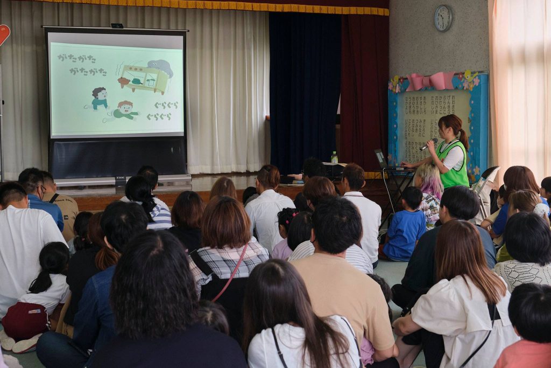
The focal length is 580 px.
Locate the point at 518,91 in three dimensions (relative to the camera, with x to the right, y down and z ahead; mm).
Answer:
(2281, -867, 5414)

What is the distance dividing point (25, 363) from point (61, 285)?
1.39 feet

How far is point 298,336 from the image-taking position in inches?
56.4

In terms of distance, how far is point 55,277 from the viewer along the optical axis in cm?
310

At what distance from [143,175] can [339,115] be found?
4.23m

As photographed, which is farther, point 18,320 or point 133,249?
point 18,320

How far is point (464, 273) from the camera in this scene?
2049 millimetres

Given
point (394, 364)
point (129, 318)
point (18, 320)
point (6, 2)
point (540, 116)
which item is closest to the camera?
point (129, 318)

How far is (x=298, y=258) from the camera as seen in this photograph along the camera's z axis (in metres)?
2.45

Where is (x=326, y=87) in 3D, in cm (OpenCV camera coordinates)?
(64, -121, 729)

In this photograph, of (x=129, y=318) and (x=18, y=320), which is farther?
(x=18, y=320)

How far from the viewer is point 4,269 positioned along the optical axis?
322 cm

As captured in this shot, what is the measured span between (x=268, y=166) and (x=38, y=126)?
4.37 meters

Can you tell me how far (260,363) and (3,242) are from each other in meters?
2.28

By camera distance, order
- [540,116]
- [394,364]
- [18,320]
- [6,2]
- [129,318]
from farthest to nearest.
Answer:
[6,2]
[540,116]
[18,320]
[394,364]
[129,318]

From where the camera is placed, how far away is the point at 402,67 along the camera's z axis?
6.95m

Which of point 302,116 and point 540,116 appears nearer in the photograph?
point 540,116

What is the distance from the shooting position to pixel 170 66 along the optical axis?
7.09 meters

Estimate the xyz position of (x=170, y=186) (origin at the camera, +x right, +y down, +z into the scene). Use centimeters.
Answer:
(-126, 3, 692)

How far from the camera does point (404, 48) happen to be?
6.86 metres

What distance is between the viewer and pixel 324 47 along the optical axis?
7.23 m

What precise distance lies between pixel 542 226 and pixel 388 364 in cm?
86

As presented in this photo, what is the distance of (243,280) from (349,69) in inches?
211
